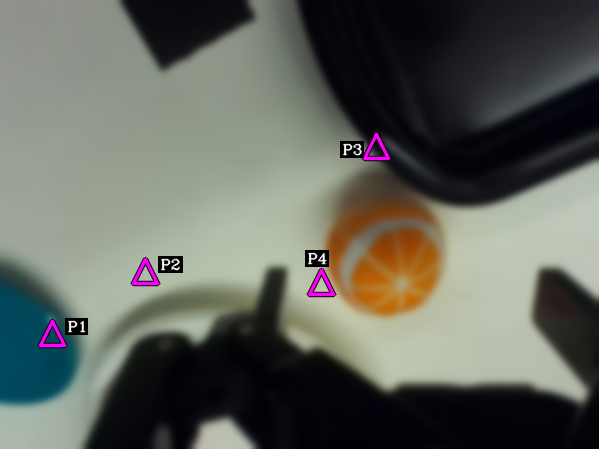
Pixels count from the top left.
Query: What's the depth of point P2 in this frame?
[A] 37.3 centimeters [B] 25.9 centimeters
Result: B
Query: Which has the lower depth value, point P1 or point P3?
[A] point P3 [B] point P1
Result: A
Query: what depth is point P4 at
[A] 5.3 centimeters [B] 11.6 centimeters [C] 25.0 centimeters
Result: C
